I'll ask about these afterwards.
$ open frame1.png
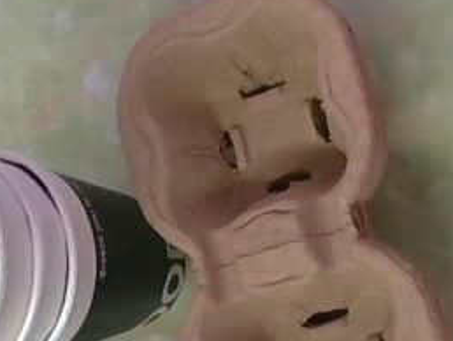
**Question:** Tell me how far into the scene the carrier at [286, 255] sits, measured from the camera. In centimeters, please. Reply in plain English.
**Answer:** Seen from the camera, the carrier at [286, 255] lies at a depth of 26.2 cm.

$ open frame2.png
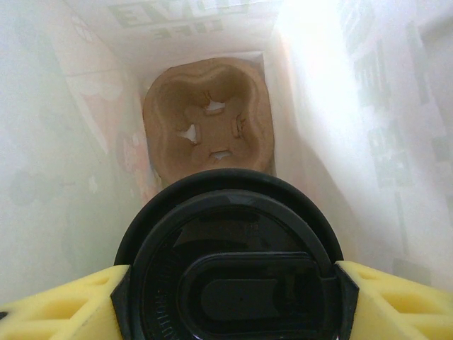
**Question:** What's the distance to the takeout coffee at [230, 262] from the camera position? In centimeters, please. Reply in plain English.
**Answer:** The takeout coffee at [230, 262] is at a depth of 8.1 cm.

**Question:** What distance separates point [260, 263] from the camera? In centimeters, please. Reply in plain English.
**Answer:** The distance from the camera to point [260, 263] is 8.1 cm.

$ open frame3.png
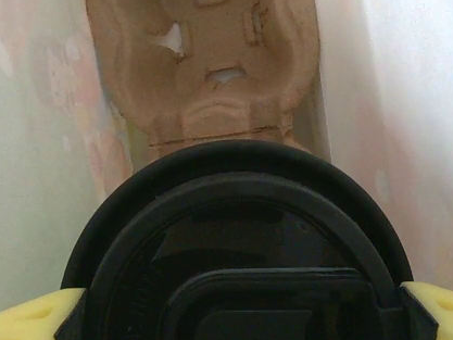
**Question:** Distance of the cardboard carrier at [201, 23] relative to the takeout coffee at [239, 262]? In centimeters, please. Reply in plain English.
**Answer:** distance from the takeout coffee at [239, 262] to the cardboard carrier at [201, 23] is roughly 18.2 cm

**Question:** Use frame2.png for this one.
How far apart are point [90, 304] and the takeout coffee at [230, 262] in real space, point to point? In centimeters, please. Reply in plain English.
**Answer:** The direct distance between point [90, 304] and the takeout coffee at [230, 262] works out to 3.8 cm.

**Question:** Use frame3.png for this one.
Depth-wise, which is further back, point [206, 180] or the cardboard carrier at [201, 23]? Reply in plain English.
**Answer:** Given point [206, 180] and the cardboard carrier at [201, 23], the farther one from the lens is the cardboard carrier at [201, 23].

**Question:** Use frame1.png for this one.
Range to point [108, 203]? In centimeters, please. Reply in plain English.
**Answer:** The distance between the lens and point [108, 203] is 30.0 cm.

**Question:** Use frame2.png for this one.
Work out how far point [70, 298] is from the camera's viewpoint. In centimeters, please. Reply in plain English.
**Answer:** The range from the camera to point [70, 298] is 7.1 cm.

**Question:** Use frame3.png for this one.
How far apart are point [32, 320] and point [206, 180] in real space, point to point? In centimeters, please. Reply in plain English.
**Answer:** Point [206, 180] lies at a distance from point [32, 320] of about 4.1 cm.

